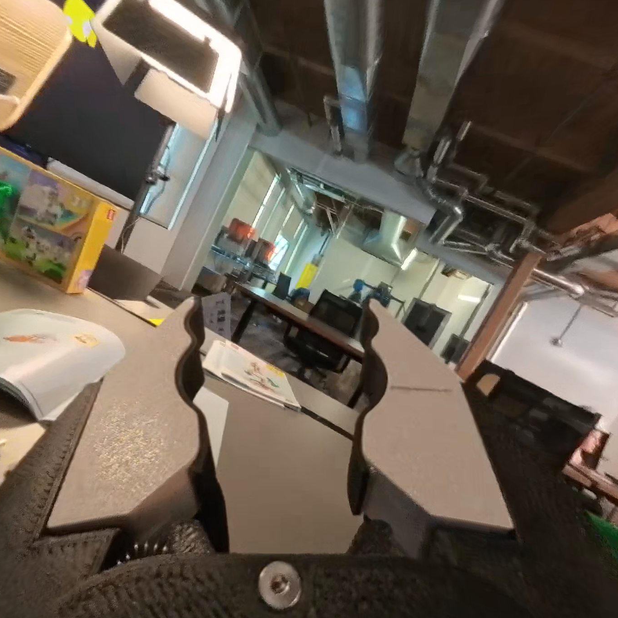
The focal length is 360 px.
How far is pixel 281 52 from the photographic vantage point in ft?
14.09

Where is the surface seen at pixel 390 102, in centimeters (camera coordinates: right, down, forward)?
(88.0, -228.3, 435.0)

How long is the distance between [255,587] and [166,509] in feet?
0.08

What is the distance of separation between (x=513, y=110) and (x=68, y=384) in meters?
4.62

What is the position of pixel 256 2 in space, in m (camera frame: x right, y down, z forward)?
(-0.535, -2.922, 3.693)

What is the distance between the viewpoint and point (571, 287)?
5012mm

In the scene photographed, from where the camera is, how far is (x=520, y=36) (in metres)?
2.82

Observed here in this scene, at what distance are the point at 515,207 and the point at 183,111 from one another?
5.16 meters

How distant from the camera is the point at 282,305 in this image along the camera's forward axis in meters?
2.75

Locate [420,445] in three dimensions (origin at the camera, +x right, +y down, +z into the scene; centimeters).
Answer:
(2.2, 2.9, 7.5)

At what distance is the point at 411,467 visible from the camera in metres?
0.07

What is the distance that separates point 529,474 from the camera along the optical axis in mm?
70

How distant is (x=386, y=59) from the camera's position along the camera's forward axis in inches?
151.67

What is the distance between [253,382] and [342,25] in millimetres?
3218

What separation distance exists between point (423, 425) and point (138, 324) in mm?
538

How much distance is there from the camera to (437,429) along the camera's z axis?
0.08m

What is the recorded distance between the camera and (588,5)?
8.811 ft
